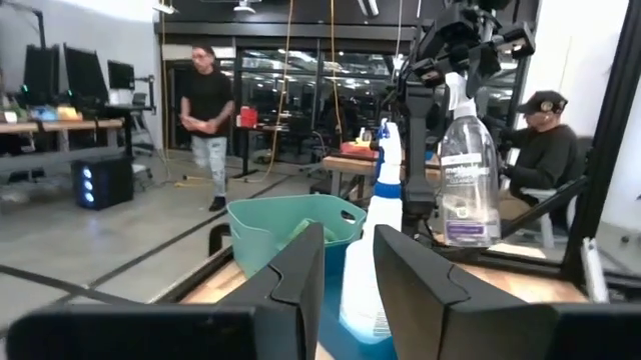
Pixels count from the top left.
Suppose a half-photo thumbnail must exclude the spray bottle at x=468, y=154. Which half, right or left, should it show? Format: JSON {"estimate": "left"}
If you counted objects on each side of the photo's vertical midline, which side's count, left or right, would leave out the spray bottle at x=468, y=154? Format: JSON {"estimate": "left"}
